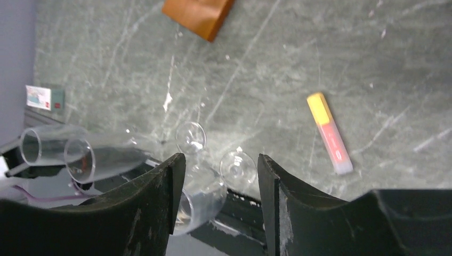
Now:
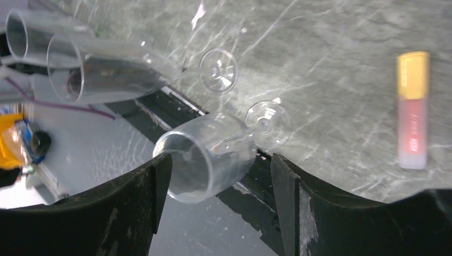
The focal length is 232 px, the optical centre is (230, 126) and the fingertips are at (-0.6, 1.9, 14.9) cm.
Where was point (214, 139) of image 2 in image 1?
[193, 185]
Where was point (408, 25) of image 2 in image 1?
[305, 79]
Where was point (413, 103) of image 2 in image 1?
[326, 126]
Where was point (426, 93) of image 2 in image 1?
[331, 118]
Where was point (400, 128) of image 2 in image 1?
[327, 146]
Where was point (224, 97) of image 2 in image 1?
[200, 157]
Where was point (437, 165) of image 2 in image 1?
[361, 165]
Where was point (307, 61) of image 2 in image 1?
[252, 115]
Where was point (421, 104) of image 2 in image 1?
[331, 125]
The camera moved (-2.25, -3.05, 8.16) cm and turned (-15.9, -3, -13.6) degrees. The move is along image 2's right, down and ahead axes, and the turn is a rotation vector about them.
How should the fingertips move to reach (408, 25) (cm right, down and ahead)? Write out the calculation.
Same point in image 1: (305, 79)
Lens distortion: small
Without the rotation = (305, 79) rotated by (15.9, 3, 13.6) degrees = (344, 29)
Shift in x = 344 - 408 = -64 px
Pixels from centre = 344 - 230 = 114 px
Depth = (focal length * move right - pixels from centre * move ahead) / shift = (232 * (-2.25) - 114 * 8.16) / (-64) = (-522 - 930.24) / (-64) = -1452.24 / (-64) = 22.7 cm
Right of the camera ~ 17.7 cm
Down from the camera ~ -10.0 cm
From the fingertips = (right, down, depth) - fingertips = (17.7, -10.0, 22.7) - (-0.6, 1.9, 14.9) = (18.3, -11.9, 7.8) cm
Between the fingers? no
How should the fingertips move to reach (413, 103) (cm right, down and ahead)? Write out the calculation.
Same point in image 1: (326, 126)
Lens distortion: small
Without the rotation = (326, 126) rotated by (15.9, 3, 13.6) degrees = (348, 86)
Shift in x = 348 - 413 = -65 px
Pixels from centre = 348 - 230 = 118 px
Depth = (focal length * move right - pixels from centre * move ahead) / shift = (232 * (-2.25) - 118 * 8.16) / (-65) = (-522 - 962.88) / (-65) = -1484.88 / (-65) = 22.8 cm
Right of the camera ~ 18.3 cm
Down from the camera ~ -2.4 cm
From the fingertips = (right, down, depth) - fingertips = (18.3, -2.4, 22.8) - (-0.6, 1.9, 14.9) = (18.9, -4.3, 7.9) cm
Between the fingers? no
